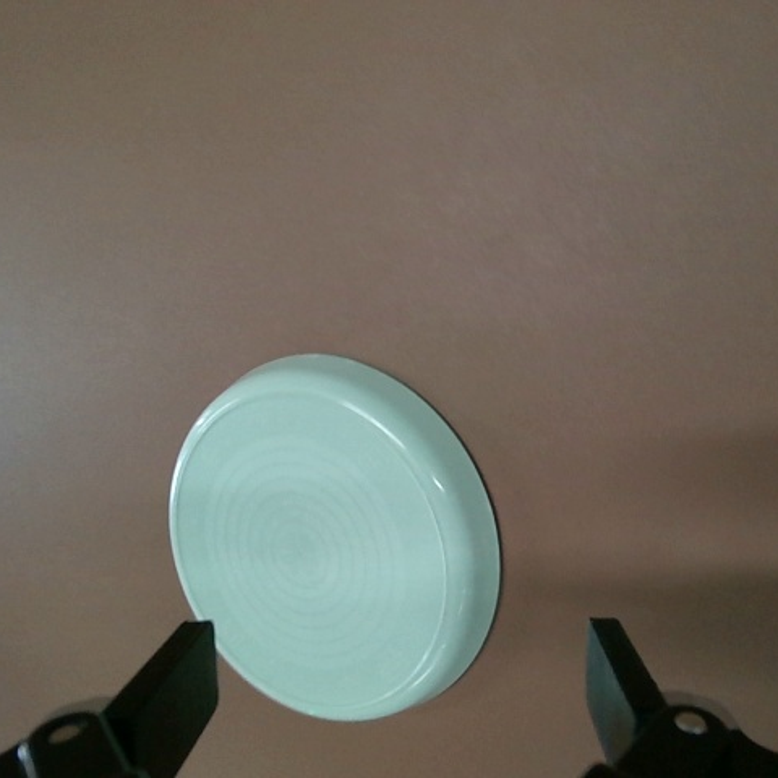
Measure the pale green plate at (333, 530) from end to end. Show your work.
True size ≈ 16.6 cm
Endpoints: (251, 373), (417, 704)
Size in pixels = √((417 − 251)² + (704 − 373)²) = 370 px
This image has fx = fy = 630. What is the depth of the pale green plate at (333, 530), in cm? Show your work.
Depth = focal length × true size ÷ size in pixels = 630 × 16.6 ÷ 370 = 28.3 cm
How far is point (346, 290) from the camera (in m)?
0.286
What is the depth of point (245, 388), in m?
0.291
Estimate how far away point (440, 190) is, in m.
0.262
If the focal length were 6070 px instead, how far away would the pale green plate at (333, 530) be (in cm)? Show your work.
Depth = focal length × true size ÷ size in pixels = 6070 × 16.6 ÷ 370 = 272.3 cm
